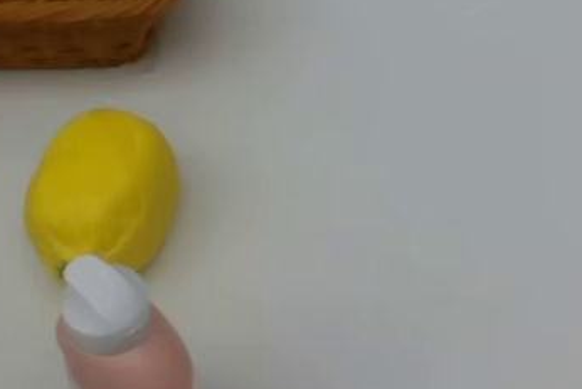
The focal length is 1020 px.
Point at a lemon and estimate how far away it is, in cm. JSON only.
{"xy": [101, 197], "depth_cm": 43.5}
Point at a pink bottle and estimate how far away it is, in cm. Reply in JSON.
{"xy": [128, 357], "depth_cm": 33.0}
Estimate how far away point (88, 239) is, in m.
0.431
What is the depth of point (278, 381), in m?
0.434
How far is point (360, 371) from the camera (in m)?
0.436
